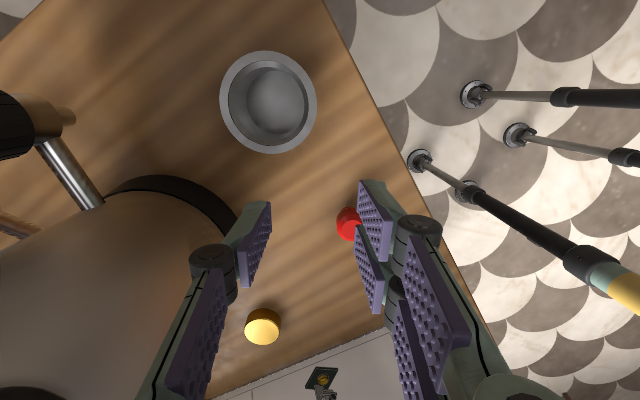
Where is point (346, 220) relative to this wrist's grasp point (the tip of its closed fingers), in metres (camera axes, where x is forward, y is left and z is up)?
(0.110, -0.027, -0.003)

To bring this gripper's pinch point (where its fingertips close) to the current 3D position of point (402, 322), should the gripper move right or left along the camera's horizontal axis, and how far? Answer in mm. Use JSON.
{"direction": "right", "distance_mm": 30}

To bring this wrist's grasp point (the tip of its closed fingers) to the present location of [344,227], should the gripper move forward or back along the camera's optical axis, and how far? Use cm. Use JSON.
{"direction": "forward", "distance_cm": 11.1}

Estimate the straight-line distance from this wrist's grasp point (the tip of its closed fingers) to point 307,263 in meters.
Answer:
0.175

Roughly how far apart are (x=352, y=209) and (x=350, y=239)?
0.092ft

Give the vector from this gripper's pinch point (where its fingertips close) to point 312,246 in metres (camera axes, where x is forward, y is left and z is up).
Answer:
(0.158, 0.005, -0.034)

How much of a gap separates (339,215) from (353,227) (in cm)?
1.8

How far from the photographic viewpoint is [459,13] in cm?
88.7

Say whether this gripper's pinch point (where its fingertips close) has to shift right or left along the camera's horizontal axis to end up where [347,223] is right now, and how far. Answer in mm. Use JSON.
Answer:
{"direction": "right", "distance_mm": 28}

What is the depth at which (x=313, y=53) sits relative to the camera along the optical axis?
0.719 ft

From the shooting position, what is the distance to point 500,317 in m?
1.386

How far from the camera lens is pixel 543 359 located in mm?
1506

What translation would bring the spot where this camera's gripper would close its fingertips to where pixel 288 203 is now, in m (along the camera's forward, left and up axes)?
(0.139, 0.029, 0.012)

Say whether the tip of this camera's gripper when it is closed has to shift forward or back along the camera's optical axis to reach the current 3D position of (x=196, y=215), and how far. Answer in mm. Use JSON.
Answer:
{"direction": "forward", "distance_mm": 100}

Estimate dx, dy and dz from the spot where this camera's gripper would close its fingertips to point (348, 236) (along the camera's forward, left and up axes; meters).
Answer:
(0.115, -0.029, -0.018)

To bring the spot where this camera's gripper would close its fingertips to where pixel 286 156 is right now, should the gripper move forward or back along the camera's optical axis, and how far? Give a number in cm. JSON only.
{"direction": "forward", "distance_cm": 12.1}

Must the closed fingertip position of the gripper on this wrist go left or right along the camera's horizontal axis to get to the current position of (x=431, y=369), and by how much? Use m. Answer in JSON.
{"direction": "right", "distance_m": 0.027}

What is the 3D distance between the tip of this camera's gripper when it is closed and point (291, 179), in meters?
0.137

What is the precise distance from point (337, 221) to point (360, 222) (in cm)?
2.2

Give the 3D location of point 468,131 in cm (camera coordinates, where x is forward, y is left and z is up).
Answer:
(103.1, -57.7, 26.6)
